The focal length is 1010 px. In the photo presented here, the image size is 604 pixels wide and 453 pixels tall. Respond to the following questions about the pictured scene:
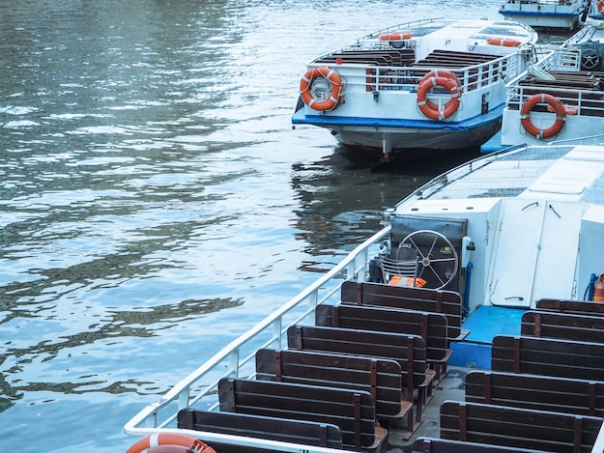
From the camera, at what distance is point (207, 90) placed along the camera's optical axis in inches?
1415

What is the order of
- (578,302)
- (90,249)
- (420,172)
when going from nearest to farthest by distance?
(578,302), (90,249), (420,172)

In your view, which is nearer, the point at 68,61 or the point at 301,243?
the point at 301,243

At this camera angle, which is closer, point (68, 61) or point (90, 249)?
point (90, 249)

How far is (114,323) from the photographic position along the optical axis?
15900 millimetres

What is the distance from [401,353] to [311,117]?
14.8 metres

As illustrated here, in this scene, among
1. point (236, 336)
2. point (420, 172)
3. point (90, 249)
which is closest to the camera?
point (236, 336)

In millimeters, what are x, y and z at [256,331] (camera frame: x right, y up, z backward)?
(-415, -963, -9219)

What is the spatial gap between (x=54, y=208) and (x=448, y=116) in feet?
30.0

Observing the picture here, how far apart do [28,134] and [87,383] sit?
16.0m

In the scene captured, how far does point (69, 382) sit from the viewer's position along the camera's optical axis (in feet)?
45.7

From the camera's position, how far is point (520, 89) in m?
22.2

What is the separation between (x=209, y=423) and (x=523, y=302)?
19.7ft

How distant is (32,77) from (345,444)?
3069cm

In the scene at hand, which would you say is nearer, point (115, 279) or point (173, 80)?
point (115, 279)

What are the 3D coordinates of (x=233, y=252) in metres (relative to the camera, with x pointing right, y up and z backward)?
(-1.32, -0.50, -19.36)

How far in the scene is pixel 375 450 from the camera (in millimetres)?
8718

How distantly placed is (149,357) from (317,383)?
19.1 feet

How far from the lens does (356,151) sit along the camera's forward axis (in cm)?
2650

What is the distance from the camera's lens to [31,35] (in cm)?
4707

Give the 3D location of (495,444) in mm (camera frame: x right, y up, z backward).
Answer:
(1578, -1783, -8234)

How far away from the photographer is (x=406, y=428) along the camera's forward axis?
9.68 m

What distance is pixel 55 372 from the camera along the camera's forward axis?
1424cm
